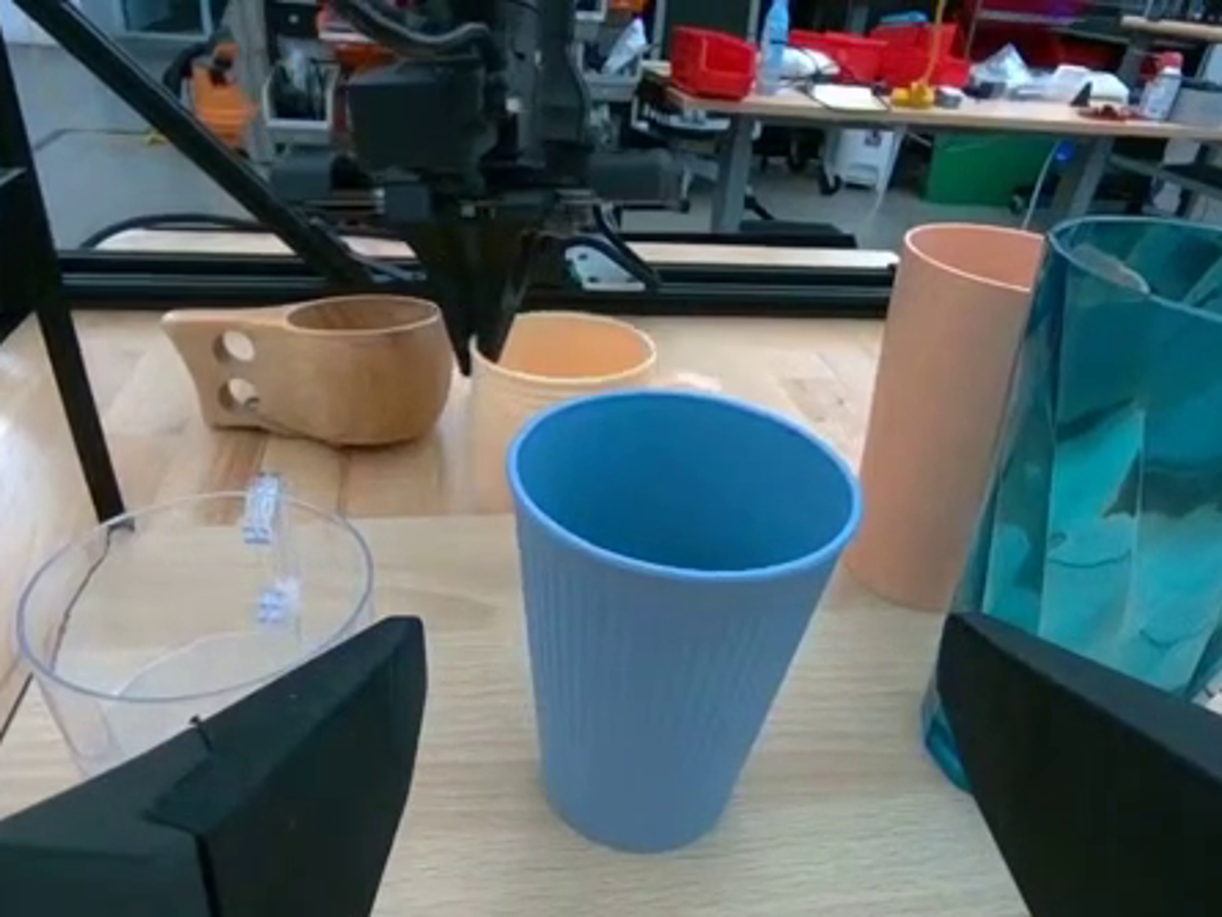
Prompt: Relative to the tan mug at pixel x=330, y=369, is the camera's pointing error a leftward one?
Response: No

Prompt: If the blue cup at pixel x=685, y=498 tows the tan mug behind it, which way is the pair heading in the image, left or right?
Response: Right

